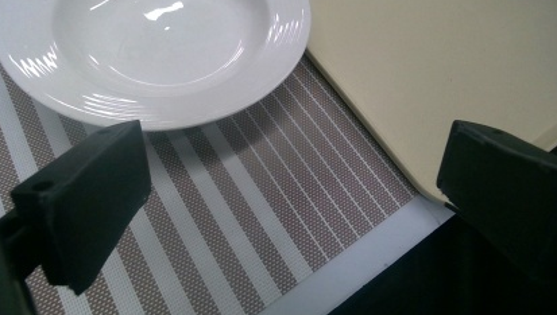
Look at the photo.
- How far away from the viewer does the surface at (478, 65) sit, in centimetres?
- It's roughly 26.2 cm from the lens.
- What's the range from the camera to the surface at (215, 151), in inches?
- That's 8.0 in.
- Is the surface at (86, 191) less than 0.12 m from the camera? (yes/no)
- Yes.
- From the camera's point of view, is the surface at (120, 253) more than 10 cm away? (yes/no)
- Yes.
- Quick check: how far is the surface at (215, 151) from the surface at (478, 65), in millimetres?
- About 243 mm.
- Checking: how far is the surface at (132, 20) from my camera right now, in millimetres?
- 234 mm, roughly.
